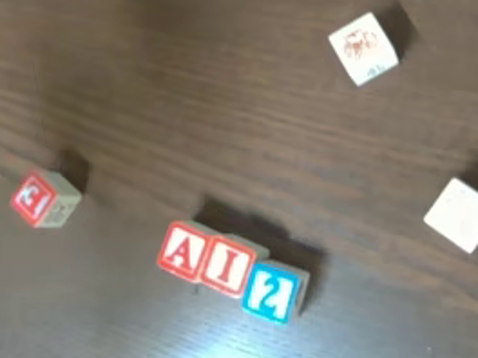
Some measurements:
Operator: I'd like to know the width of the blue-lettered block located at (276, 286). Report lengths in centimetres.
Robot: Roughly 3.2 centimetres.
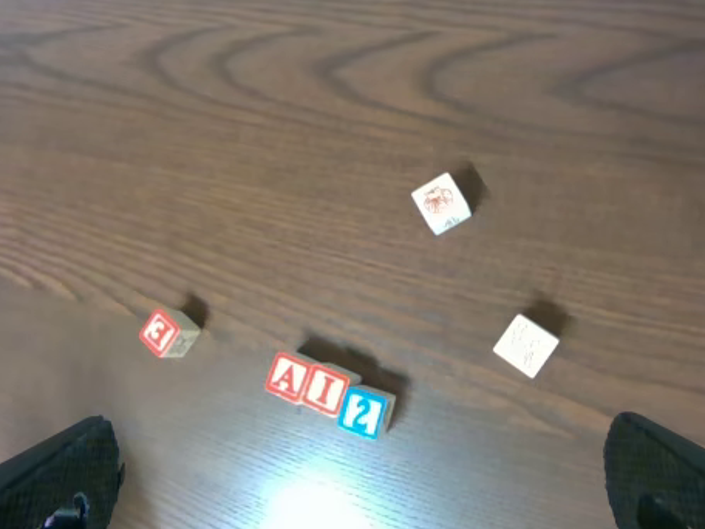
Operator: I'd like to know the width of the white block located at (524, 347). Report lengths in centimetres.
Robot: Roughly 2.9 centimetres.
